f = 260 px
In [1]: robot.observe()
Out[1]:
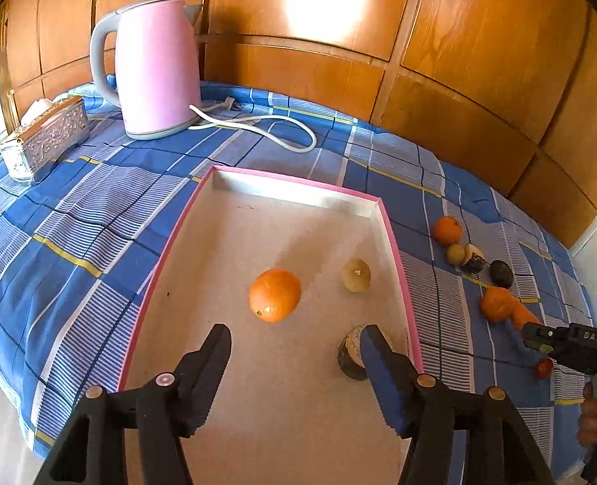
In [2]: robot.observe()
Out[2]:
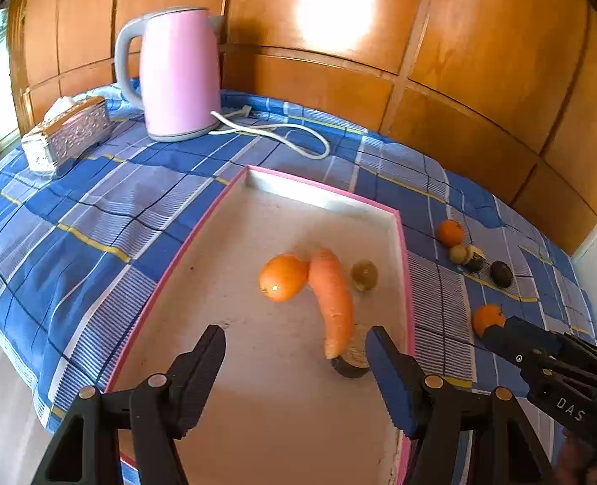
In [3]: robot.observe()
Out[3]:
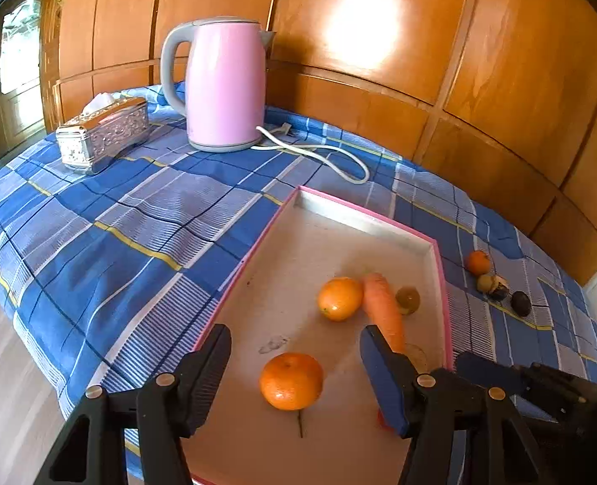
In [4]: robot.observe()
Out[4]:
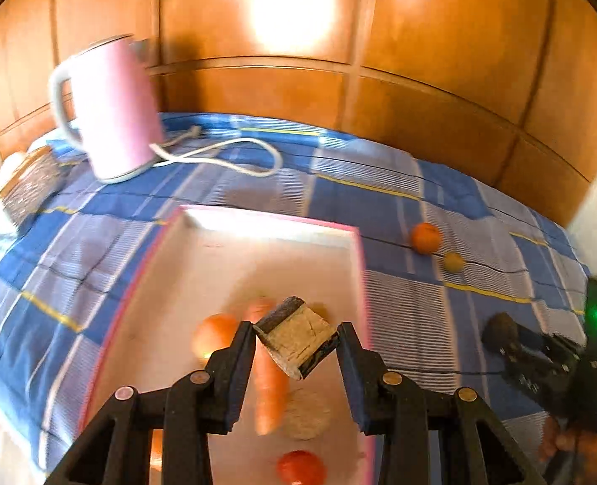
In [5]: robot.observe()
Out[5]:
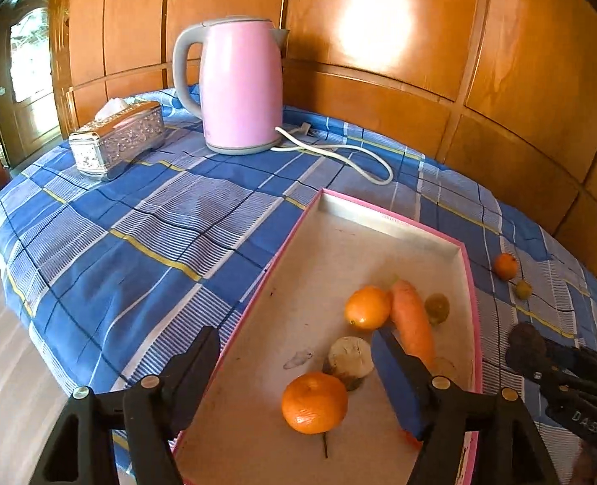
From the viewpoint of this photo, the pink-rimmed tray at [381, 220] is 291 millimeters away.
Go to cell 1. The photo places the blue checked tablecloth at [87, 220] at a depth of 217 millimeters.
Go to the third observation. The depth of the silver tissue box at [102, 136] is 319 millimeters.
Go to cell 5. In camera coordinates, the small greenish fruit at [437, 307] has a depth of 204 millimeters.
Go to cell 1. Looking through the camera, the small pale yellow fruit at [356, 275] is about 204 millimeters away.
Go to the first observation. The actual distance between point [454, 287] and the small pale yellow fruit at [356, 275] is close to 143 millimeters.
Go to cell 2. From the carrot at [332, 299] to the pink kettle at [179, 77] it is 396 millimeters.
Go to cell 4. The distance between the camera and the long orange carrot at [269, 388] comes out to 132 millimeters.
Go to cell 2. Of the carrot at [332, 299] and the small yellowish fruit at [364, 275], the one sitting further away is the small yellowish fruit.
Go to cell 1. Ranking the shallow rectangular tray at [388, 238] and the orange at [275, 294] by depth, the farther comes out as the shallow rectangular tray.
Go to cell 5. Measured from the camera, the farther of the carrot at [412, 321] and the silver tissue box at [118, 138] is the silver tissue box.
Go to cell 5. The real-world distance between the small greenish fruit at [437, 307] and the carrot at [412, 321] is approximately 49 millimeters.
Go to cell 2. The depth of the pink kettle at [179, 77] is 316 millimeters.
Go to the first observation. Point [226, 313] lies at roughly 181 millimeters from the camera.
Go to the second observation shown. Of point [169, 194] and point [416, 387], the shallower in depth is point [416, 387].
